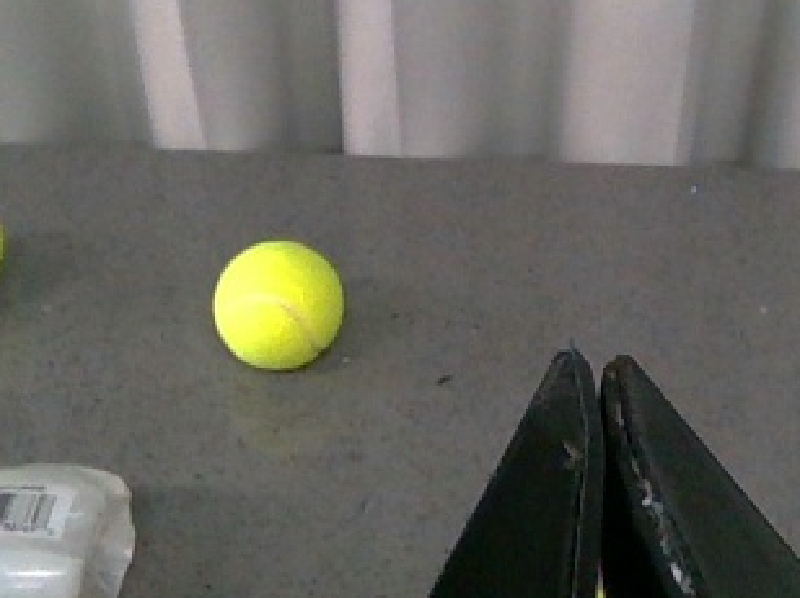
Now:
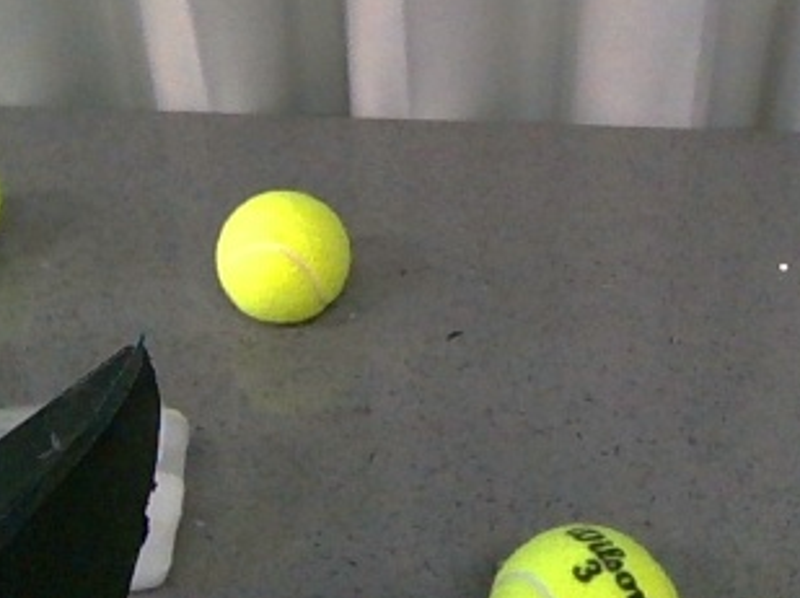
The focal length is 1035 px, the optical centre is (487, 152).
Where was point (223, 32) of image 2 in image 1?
[219, 72]
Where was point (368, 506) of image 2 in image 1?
[361, 554]
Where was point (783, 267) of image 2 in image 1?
[762, 310]
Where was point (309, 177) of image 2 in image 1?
[304, 217]
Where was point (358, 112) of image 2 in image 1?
[351, 149]
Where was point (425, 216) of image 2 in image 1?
[416, 257]
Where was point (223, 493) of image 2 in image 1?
[222, 541]
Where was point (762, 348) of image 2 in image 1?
[741, 392]
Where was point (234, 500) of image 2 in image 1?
[232, 549]
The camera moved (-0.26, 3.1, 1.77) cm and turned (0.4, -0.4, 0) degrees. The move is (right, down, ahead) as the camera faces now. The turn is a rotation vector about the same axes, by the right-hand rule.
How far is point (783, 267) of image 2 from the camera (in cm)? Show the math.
Same point in image 1: (762, 310)
Lens distortion: small
Without the rotation = (762, 310) rotated by (-0.4, 0.4, 0) degrees = (770, 318)
Parallax in y = 318 - 267 = 51 px
Pixels from centre = 318 - 152 = 166 px
Depth = (focal length * move down - pixels from centre * move ahead) / parallax = (1035 * 3.1 - 166 * 1.77) / 51 = (3208.5 - 293.82) / 51 = 2914.68 / 51 = 57.2 cm
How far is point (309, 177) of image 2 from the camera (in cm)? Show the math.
Same point in image 1: (304, 217)
Lens distortion: small
Without the rotation = (304, 217) rotated by (-0.4, 0.4, 0) degrees = (311, 224)
Parallax in y = 224 - 177 = 47 px
Pixels from centre = 224 - 152 = 72 px
Depth = (focal length * move down - pixels from centre * move ahead) / parallax = (1035 * 3.1 - 72 * 1.77) / 47 = (3208.5 - 127.44) / 47 = 3081.06 / 47 = 65.6 cm
